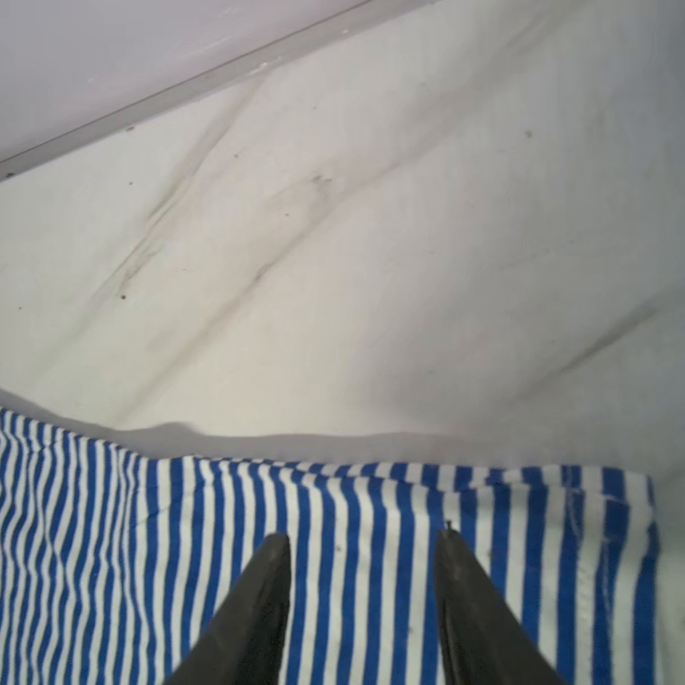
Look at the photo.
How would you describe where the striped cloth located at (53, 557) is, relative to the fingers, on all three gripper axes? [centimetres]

left: 14.8 cm; down: 8.5 cm; forward: 5.8 cm

